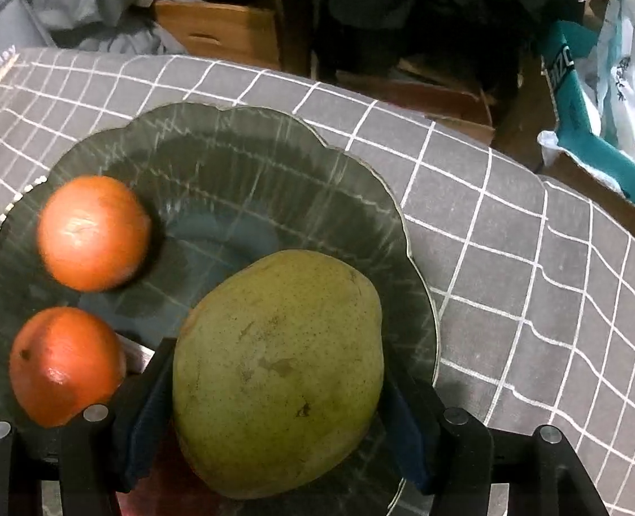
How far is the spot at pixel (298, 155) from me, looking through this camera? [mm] 175 mm
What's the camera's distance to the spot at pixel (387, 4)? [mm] 322 mm
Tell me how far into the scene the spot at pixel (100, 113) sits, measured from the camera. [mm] 229 mm
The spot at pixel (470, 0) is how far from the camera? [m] 0.337 m
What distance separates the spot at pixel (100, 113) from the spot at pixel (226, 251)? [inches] 7.0 in
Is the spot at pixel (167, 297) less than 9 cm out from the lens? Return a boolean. false
